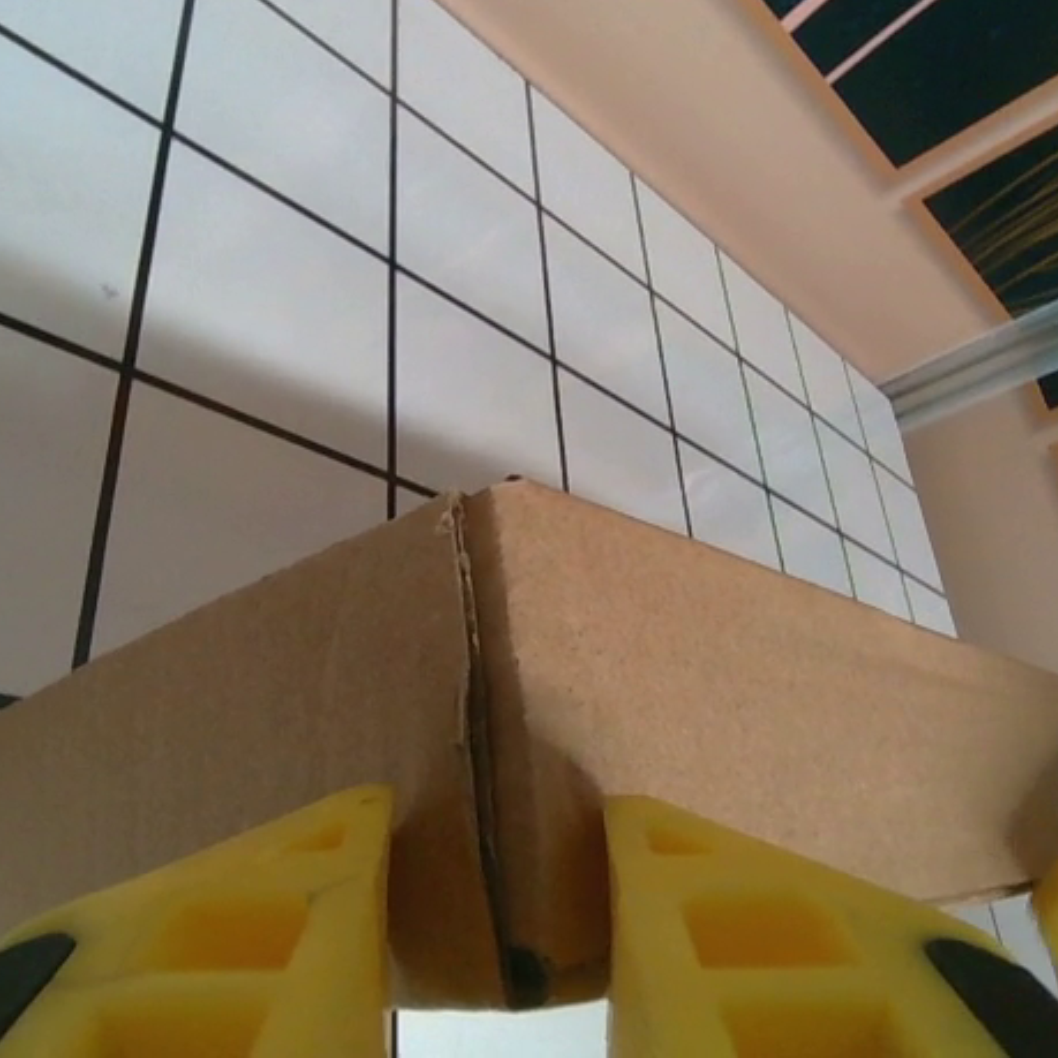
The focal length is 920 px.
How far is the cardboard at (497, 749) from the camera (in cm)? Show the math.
Physical size ~ 5.0 cm
Opposite edges: (436, 502), (559, 998)
Size in the image = sqrt((559 - 436)**2 + (998 - 502)**2) = 511 px
Depth = focal length * physical size / size in the image = 920 * 5.0 / 511 = 9.0 cm
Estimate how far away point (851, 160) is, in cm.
64.1
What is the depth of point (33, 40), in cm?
28.1
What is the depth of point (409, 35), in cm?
44.7
